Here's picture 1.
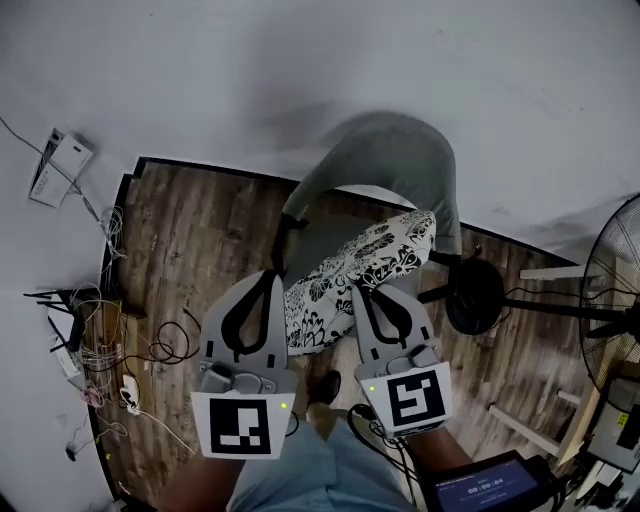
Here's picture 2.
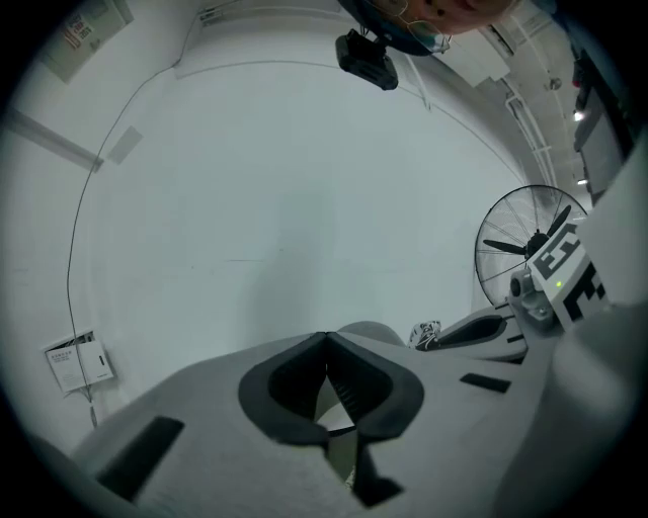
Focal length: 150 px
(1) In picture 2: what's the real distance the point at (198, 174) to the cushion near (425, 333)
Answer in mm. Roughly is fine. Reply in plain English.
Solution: Around 795 millimeters.
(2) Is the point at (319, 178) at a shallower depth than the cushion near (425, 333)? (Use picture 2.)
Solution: No
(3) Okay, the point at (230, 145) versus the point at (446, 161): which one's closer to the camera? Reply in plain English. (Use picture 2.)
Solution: Pretty sure it's the point at (230, 145).
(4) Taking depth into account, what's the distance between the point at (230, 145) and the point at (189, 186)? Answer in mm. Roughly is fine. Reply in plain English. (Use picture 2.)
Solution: Estimated: 230 millimeters.
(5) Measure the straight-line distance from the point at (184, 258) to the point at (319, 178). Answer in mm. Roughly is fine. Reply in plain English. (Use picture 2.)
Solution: Around 590 millimeters, point to point.
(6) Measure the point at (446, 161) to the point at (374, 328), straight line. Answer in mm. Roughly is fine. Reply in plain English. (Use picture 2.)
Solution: That's roughly 1056 millimeters.
